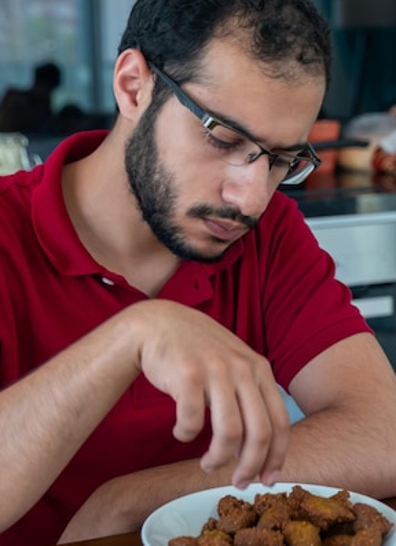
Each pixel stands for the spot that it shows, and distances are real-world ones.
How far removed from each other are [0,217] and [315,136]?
2.03 m

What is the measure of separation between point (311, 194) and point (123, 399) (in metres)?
1.49

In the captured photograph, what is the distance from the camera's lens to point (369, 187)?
307 cm

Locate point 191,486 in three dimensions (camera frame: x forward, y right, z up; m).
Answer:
(1.30, -0.01, -0.23)

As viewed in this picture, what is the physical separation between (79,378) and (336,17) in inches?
105

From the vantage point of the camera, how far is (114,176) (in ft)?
5.13

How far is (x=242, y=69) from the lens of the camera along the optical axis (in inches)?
54.0

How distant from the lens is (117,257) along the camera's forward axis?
157cm

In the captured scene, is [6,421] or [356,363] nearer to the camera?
[6,421]

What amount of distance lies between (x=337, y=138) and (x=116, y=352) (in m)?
2.44

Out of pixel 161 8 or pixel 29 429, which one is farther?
pixel 161 8

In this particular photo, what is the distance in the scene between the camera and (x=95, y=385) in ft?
3.74

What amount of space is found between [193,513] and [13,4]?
2.24 metres

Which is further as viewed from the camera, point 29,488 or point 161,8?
point 161,8

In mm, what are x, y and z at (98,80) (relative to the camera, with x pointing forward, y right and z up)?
(3291, -275, 531)

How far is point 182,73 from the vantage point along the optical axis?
1414 mm

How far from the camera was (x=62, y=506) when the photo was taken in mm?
1495

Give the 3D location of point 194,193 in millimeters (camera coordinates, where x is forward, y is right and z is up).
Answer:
(1413, -4, 94)

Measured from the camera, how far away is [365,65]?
12.1 ft

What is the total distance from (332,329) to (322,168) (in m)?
1.78

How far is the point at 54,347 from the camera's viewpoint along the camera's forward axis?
1494mm
